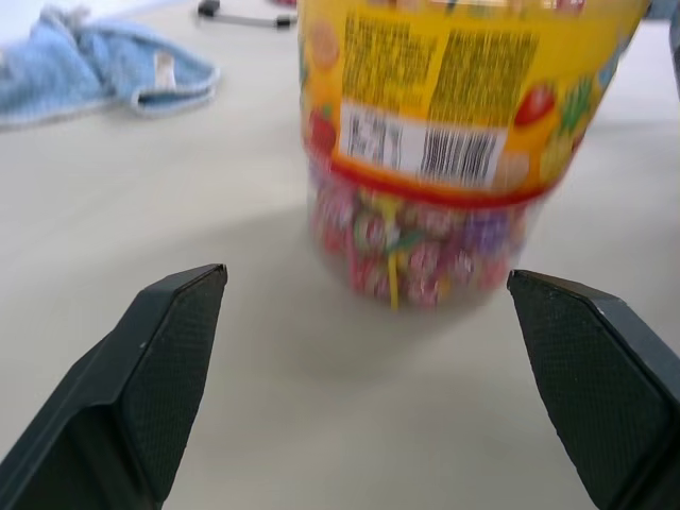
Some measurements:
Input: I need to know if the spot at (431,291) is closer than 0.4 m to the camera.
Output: Yes.
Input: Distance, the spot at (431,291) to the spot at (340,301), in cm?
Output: It comes to 4.3 cm.
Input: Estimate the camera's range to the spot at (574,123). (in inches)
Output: 5.0 in.
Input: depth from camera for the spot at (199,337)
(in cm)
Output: Roughly 8.2 cm.
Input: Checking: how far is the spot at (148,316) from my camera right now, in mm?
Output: It's roughly 68 mm from the lens.
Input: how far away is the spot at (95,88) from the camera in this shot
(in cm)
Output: The camera is 34.6 cm from the spot at (95,88).
